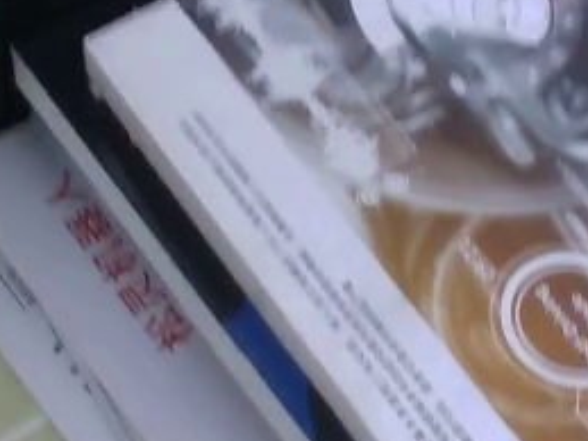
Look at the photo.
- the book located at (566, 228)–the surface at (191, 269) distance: 4.0 inches
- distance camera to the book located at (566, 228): 14.6 inches
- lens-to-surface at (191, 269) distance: 14.5 inches
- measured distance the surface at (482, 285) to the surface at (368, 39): 3.2 inches
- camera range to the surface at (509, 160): 14.9 inches
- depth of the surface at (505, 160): 14.9 inches
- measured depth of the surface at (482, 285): 14.2 inches
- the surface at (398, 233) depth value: 14.4 inches
